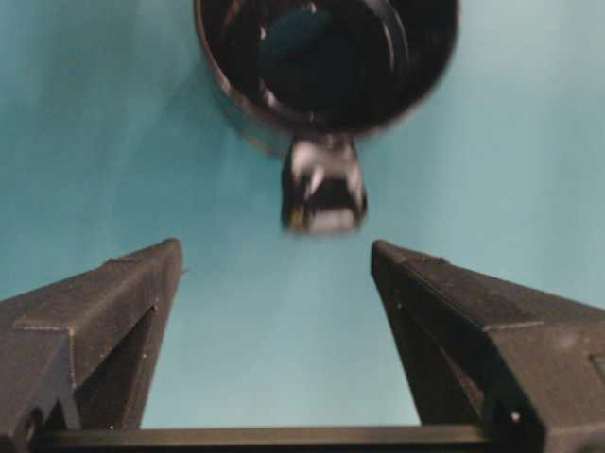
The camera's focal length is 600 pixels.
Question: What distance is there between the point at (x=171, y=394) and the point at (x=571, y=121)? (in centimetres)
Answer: 18.0

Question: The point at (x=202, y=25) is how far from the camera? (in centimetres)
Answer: 15.3

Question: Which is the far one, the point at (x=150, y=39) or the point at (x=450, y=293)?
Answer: point at (x=150, y=39)

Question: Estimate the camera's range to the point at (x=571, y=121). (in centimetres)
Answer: 22.9

